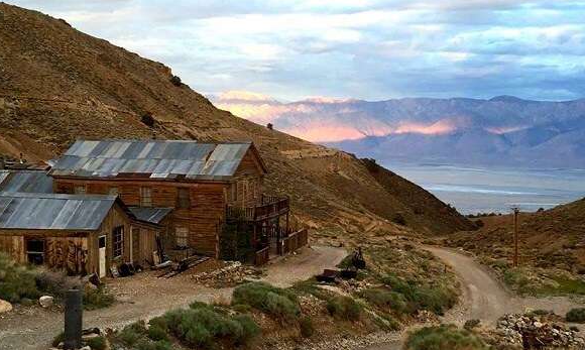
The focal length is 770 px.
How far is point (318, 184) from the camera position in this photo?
260 ft

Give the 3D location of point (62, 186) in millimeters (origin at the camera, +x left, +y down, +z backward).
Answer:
(11062, 533, -36749)

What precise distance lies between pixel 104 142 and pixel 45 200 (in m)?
9.29

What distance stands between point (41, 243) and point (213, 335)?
10605 millimetres

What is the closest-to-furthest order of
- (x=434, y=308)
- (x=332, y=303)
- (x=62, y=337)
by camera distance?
(x=62, y=337) → (x=332, y=303) → (x=434, y=308)

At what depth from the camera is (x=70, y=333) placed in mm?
18115

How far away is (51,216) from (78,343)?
469 inches

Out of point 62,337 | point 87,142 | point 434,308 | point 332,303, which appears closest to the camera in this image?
point 62,337

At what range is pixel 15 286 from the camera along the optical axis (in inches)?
906

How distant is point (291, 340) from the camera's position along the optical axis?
23409mm

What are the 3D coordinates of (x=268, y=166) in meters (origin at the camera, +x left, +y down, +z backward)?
(2.35, -0.80, -75.88)

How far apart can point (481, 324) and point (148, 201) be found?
52.4ft

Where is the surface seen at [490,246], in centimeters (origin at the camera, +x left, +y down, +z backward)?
(-1554, 562, -6002)

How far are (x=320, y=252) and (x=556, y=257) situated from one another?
21719 mm

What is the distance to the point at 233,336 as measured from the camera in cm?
2150

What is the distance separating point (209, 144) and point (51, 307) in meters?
15.8

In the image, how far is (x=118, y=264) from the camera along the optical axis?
3027cm

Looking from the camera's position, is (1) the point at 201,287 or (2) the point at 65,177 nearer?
(1) the point at 201,287

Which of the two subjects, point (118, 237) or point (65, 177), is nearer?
point (118, 237)

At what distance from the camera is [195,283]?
29473mm

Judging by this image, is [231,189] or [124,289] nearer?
[124,289]

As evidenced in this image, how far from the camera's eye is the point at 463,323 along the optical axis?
2961 cm

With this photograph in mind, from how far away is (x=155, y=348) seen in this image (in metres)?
19.3
